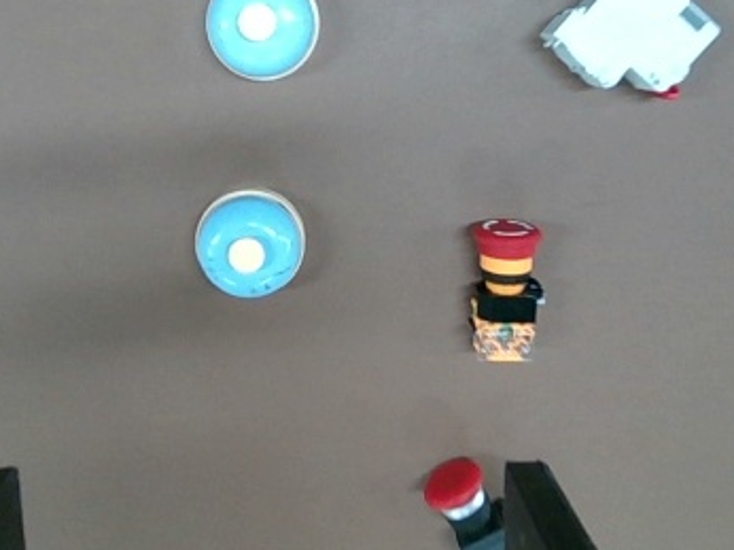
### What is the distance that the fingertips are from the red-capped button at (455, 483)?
0.363 metres

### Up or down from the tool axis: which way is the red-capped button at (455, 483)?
down

